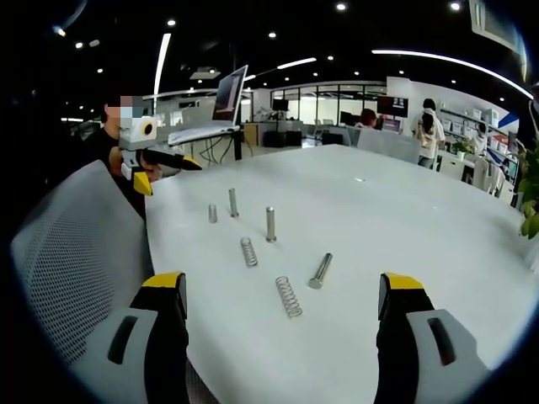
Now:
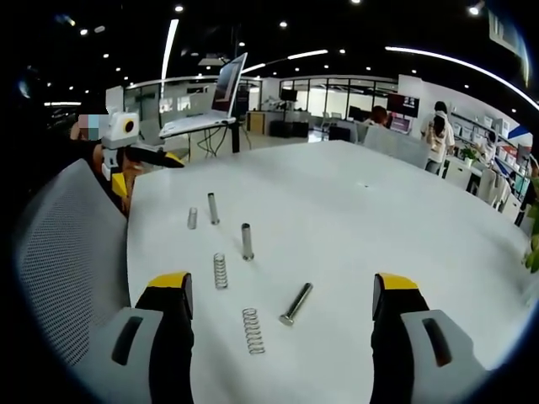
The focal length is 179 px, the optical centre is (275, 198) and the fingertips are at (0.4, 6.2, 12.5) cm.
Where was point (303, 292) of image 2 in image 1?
[325, 260]
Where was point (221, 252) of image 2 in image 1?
[246, 237]
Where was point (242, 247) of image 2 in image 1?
[265, 231]
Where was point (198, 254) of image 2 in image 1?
[222, 243]
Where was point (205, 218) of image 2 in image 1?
[225, 212]
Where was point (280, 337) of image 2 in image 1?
[312, 299]
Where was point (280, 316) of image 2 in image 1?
[309, 280]
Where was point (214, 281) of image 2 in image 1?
[244, 260]
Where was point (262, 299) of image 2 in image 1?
[290, 270]
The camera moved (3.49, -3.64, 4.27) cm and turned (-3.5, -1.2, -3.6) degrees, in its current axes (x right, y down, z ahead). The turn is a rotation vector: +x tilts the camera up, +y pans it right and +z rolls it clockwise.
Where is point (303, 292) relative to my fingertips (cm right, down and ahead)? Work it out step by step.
Same point in image 1: (325, 260)
Lens distortion: too large to triangulate
Estimated depth ~ 19.3 cm
Right of the camera ~ 3.3 cm
Down from the camera ~ 11.4 cm
Offset = (right, down, depth) - fingertips = (3.3, 11.4, 19.3) - (0.4, 6.2, 12.5) = (2.9, 5.2, 6.8) cm
Would closing now pinch that exact spot? no
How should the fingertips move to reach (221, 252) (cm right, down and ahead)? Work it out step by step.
Same point in image 1: (246, 237)
Lens distortion: too large to triangulate
Estimated depth ~ 25.1 cm
Right of the camera ~ -8.3 cm
Down from the camera ~ 8.2 cm
Offset = (right, down, depth) - fingertips = (-8.3, 8.2, 25.1) - (0.4, 6.2, 12.5) = (-8.7, 2.0, 12.6) cm
Would closing now pinch that exact spot? no
